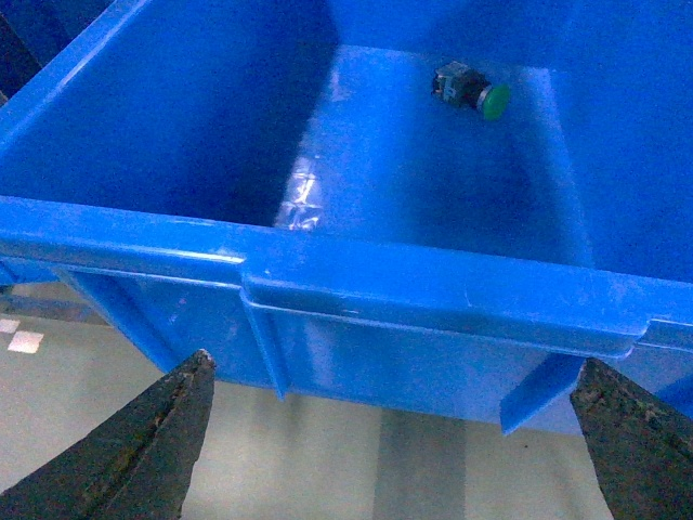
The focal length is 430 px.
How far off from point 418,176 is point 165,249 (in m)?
0.31

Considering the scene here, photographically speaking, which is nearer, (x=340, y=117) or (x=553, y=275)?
(x=553, y=275)

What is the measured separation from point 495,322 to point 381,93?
411 millimetres

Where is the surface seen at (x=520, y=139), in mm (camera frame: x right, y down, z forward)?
(171, -132, 443)

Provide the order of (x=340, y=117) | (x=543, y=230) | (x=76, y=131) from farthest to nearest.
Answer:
(x=340, y=117) → (x=543, y=230) → (x=76, y=131)

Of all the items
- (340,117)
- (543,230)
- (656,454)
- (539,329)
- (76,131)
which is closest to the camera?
(656,454)

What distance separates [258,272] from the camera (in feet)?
0.43

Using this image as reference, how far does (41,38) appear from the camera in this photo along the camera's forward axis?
1.412 ft

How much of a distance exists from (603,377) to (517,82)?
49.3cm

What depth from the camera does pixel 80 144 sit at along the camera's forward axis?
0.19 metres

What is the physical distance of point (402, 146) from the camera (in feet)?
1.41

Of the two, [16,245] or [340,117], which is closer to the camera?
[16,245]

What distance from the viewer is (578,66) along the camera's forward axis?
441 mm

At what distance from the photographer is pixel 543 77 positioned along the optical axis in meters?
0.51

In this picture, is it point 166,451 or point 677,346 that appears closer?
point 166,451

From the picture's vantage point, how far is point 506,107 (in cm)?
47.2

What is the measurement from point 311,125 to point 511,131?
0.681 feet

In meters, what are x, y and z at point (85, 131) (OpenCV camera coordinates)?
(-0.122, -0.062, 0.196)

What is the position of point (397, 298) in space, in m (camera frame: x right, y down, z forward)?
(0.013, 0.009, 0.125)

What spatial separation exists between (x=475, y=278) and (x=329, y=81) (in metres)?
0.42

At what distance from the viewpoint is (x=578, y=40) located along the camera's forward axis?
450mm

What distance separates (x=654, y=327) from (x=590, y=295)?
21mm

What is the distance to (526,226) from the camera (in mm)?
378
